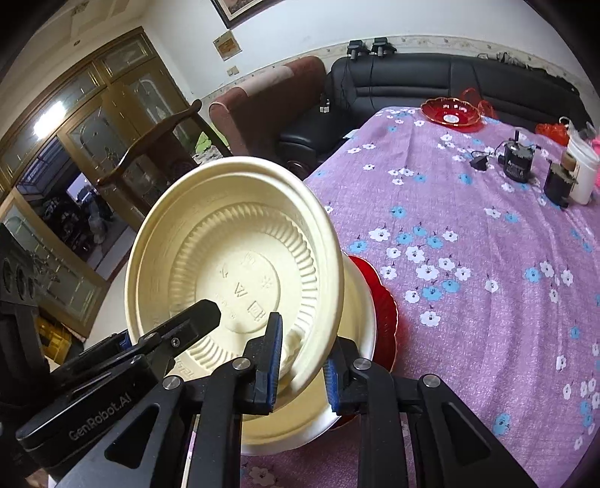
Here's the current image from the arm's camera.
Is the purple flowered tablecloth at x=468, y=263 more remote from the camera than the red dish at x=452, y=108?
No
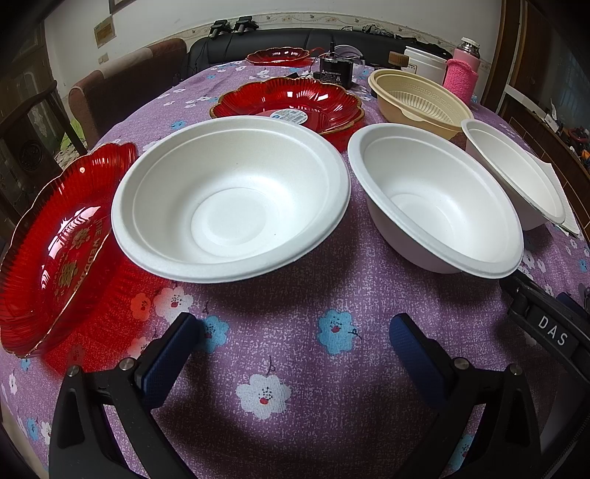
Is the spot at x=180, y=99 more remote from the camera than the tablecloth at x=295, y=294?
Yes
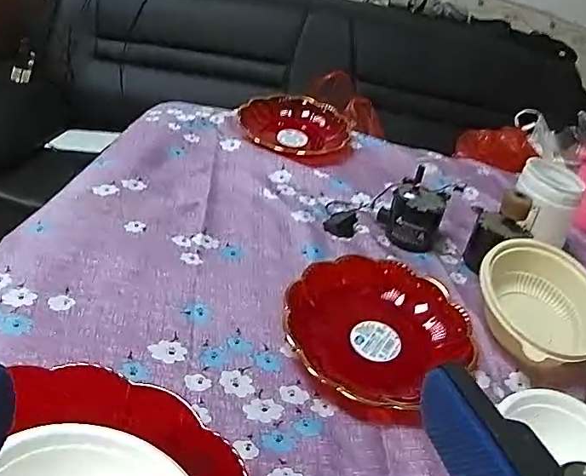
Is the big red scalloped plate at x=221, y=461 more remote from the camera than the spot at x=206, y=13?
No
